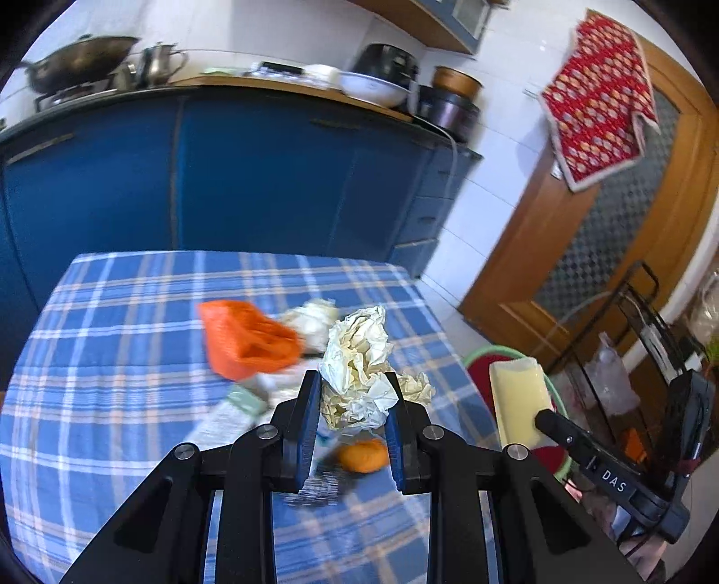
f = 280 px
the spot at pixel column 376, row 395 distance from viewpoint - 10 cm.
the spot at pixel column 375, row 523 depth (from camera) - 17 cm.
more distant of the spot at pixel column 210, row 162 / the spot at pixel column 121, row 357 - The spot at pixel column 210, row 162.
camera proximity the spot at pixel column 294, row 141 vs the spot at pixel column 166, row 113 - The spot at pixel column 166, row 113.
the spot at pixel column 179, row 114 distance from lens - 33 cm.
